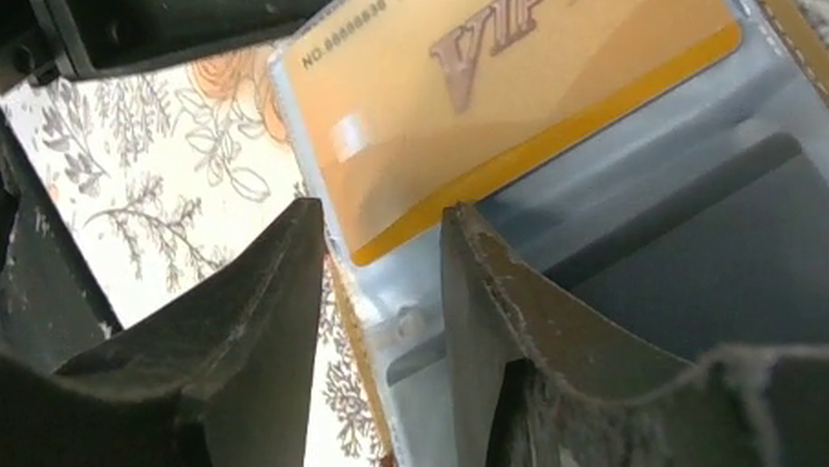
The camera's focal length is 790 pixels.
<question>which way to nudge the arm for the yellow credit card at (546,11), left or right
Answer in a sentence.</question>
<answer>The side of the gripper that the yellow credit card at (546,11) is on is the right.</answer>
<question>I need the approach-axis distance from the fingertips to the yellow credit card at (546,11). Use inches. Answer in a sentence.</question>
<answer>To be level with the yellow credit card at (546,11), the gripper must still advance 1.0 in.</answer>
